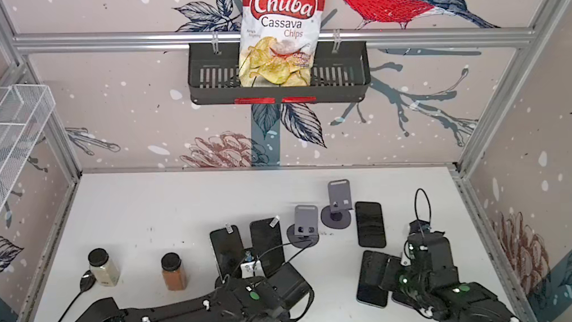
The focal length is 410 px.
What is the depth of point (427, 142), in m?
1.22
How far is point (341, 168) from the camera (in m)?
1.27
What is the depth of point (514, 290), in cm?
103.1
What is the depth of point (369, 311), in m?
0.95
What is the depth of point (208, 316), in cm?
54.7
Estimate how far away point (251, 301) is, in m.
0.61
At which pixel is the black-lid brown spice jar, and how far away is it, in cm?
(171, 262), 90.8 cm
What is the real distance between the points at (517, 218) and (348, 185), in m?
0.43
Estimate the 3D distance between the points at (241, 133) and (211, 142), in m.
0.10
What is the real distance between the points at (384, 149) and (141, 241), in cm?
75.5
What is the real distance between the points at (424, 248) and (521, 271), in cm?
53.6
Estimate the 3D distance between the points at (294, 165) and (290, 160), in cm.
2.7
